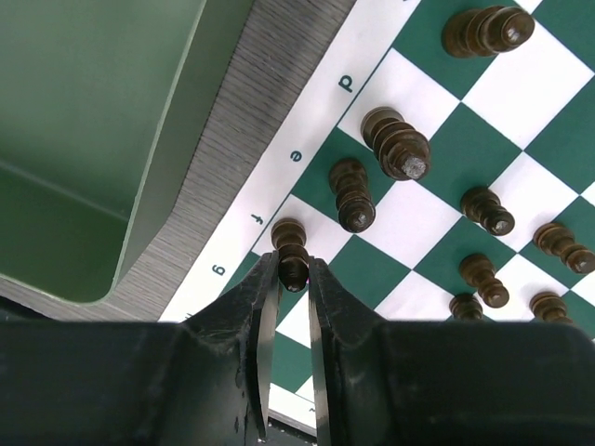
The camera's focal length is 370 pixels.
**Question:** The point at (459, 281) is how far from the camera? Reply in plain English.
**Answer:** 18.6 cm, roughly.

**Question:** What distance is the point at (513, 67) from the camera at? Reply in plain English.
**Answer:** Its depth is about 14.2 cm.

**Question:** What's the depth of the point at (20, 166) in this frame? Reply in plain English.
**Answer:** It's about 16.7 cm away.

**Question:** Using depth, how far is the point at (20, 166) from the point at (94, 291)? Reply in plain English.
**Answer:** My estimate is 8.2 cm.

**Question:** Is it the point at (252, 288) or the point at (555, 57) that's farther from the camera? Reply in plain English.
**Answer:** Farther: the point at (555, 57)

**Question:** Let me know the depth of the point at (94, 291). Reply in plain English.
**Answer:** The point at (94, 291) sits about 13.1 cm away.

